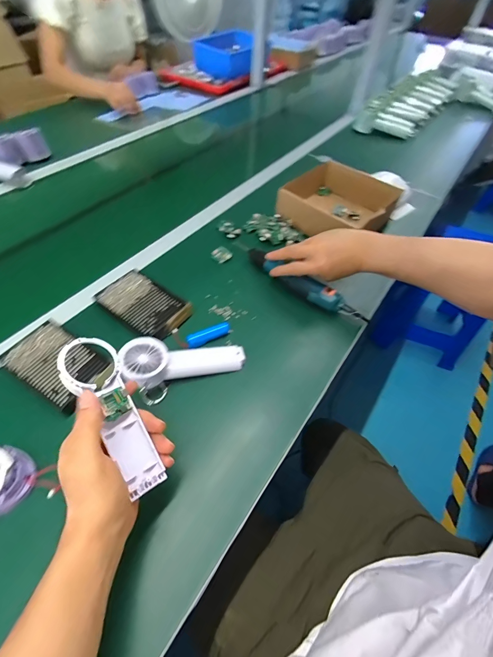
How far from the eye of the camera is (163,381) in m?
0.43

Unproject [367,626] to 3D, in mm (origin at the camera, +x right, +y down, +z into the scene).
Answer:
(127, 311, 328)

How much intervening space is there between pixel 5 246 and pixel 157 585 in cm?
113.0

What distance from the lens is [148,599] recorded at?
1.104ft

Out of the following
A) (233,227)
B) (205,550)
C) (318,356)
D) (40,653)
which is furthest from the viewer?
(233,227)

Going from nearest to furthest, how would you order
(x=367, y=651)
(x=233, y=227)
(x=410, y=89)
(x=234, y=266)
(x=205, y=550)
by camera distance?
(x=367, y=651) → (x=205, y=550) → (x=234, y=266) → (x=233, y=227) → (x=410, y=89)

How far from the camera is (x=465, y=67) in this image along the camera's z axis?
1475 millimetres

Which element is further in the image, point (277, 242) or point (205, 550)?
point (277, 242)

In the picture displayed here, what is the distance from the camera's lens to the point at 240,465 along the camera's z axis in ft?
1.43

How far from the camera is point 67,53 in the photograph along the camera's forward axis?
3.678ft

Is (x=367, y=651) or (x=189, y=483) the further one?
(x=189, y=483)

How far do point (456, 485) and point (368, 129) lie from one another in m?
1.28

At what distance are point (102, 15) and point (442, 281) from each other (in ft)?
5.18

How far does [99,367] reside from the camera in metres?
0.43

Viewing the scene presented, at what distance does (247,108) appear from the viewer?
1435 millimetres

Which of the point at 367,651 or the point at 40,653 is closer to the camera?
the point at 40,653

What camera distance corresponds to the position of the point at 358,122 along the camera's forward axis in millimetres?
1174

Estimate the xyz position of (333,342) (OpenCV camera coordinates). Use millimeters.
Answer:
(144, 23, 517)

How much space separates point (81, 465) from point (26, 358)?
0.872 ft

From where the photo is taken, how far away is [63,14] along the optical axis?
1049mm

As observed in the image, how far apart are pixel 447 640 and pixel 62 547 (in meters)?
0.31

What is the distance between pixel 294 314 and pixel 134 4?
148.4cm

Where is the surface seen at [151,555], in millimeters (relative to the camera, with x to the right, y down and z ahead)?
(-110, 263, 363)
